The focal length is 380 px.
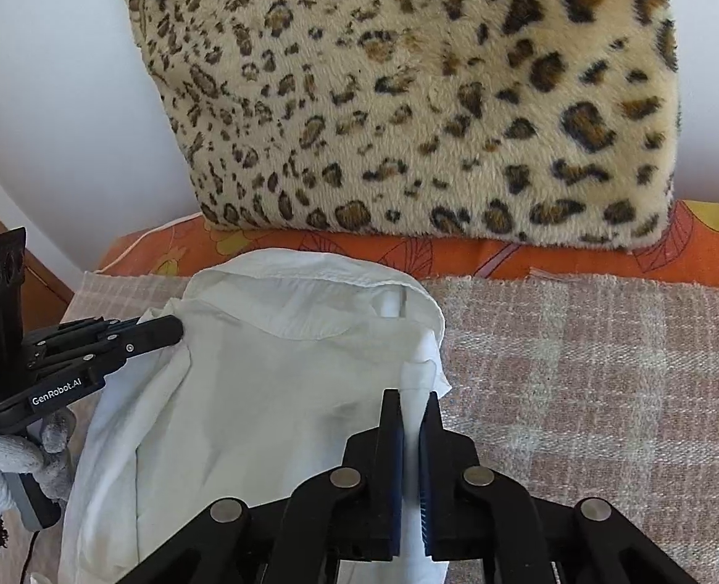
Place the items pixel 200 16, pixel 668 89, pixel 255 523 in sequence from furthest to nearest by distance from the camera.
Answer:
pixel 200 16 → pixel 668 89 → pixel 255 523

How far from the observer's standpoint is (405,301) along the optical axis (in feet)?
0.496

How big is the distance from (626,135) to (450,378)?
13.3cm

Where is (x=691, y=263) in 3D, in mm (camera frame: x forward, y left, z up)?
(135, -164, 17)

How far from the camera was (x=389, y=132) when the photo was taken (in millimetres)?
191

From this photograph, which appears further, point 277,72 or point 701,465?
point 277,72

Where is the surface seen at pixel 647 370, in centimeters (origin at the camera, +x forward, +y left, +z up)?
(11.6, -11.3, -3.0)

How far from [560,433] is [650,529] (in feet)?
0.175

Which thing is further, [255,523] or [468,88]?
[468,88]

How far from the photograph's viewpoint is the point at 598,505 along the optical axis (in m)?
0.056

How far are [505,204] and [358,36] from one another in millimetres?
117

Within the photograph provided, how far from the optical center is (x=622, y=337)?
0.129 meters

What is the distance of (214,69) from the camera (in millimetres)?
220

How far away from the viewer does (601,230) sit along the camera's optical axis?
0.153m

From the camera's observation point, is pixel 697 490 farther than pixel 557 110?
No

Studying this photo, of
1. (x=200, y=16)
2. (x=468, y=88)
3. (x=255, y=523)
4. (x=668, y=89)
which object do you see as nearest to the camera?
(x=255, y=523)

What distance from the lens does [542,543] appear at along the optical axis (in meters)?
0.050

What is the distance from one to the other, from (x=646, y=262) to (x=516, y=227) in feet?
0.233

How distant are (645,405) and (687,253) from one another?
92mm

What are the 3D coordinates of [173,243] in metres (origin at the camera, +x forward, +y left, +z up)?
(0.384, 0.207, 0.055)

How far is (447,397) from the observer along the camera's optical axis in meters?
0.149

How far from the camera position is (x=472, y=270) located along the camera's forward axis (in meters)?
0.189

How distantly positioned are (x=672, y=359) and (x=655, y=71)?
12.1 cm
